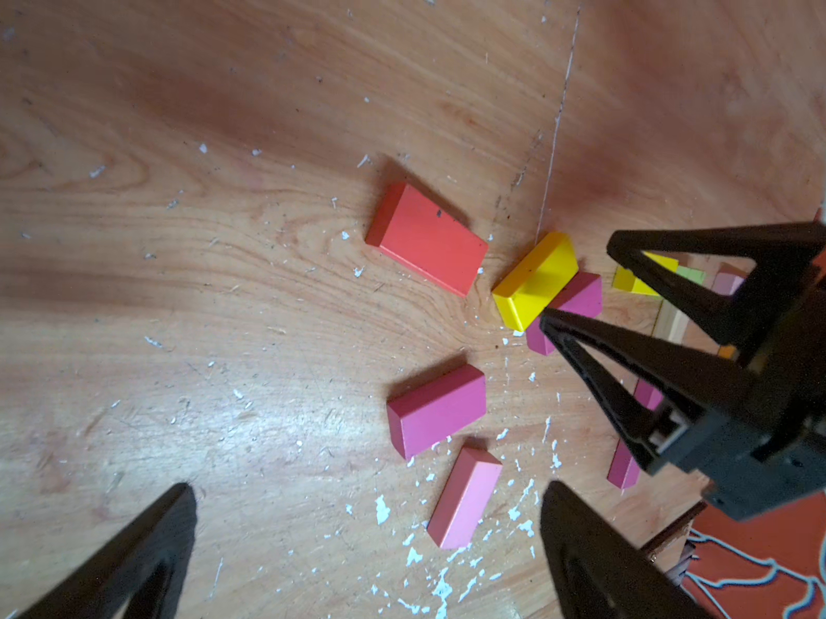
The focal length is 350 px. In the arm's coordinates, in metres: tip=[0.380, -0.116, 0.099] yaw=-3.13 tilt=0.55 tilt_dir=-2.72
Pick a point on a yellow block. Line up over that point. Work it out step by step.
Yellow block: at (544, 272)
Spot straight below the gripper: (283, 379)
Error right in the image ≈ 0.154 m
Error up in the image ≈ 0.036 m
Image right, in the arm's axes = (cos(yaw), sin(yaw)) = (cos(-3.13), sin(-3.13)) = (-1.000, -0.012)
Image up, in the arm's axes = (-sin(yaw), cos(yaw)) = (0.012, -1.000)
Move = error right × image right + error up × image up = 0.154 × (-1.000, -0.012) + 0.036 × (0.012, -1.000) = (-0.154, -0.038) m
Target = tip + move = (0.380, -0.116) + (-0.154, -0.038) = (0.226, -0.154) m
Distance to move = √((-0.154)² + (-0.038)²) = 0.159 m
Lined up before moving (within 0.02 m)? 0.159 ≥ 0.02, so no
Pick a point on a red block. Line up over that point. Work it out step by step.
Red block: at (412, 232)
Spot straight below the gripper: (283, 379)
Error right in the image ≈ 0.058 m
Error up in the image ≈ 0.061 m
Image right, in the arm's axes = (cos(yaw), sin(yaw)) = (cos(-3.13), sin(-3.13)) = (-1.000, -0.012)
Image up, in the arm's axes = (-sin(yaw), cos(yaw)) = (0.012, -1.000)
Move = error right × image right + error up × image up = 0.058 × (-1.000, -0.012) + 0.061 × (0.012, -1.000) = (-0.057, -0.062) m
Target = tip + move = (0.380, -0.116) + (-0.057, -0.062) = (0.323, -0.178) m
Distance to move = √((-0.057)² + (-0.062)²) = 0.084 m
Lined up before moving (within 0.02 m)? 0.084 ≥ 0.02, so no
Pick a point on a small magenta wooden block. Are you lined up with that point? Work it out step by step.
Small magenta wooden block: at (579, 300)
Spot straight below the gripper: (283, 379)
Error right in the image ≈ 0.193 m
Error up in the image ≈ 0.015 m
Image right, in the arm's axes = (cos(yaw), sin(yaw)) = (cos(-3.13), sin(-3.13)) = (-1.000, -0.012)
Image up, in the arm's axes = (-sin(yaw), cos(yaw)) = (0.012, -1.000)
Move = error right × image right + error up × image up = 0.193 × (-1.000, -0.012) + 0.015 × (0.012, -1.000) = (-0.193, -0.017) m
Target = tip + move = (0.380, -0.116) + (-0.193, -0.017) = (0.187, -0.133) m
Distance to move = √((-0.193)² + (-0.017)²) = 0.194 m
Lined up (within 0.02 m)? 0.194 ≥ 0.02, so no
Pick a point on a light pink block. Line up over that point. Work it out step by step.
Light pink block: at (471, 482)
Spot straight below the gripper: (283, 379)
Error right in the image ≈ 0.113 m
Error up in the image ≈ -0.090 m
Image right, in the arm's axes = (cos(yaw), sin(yaw)) = (cos(-3.13), sin(-3.13)) = (-1.000, -0.012)
Image up, in the arm's axes = (-sin(yaw), cos(yaw)) = (0.012, -1.000)
Move = error right × image right + error up × image up = 0.113 × (-1.000, -0.012) + (-0.090) × (0.012, -1.000) = (-0.114, 0.089) m
Target = tip + move = (0.380, -0.116) + (-0.114, 0.089) = (0.266, -0.027) m
Distance to move = √((-0.114)² + 0.089²) = 0.145 m
Lined up before moving (within 0.02 m)? 0.145 ≥ 0.02, so no
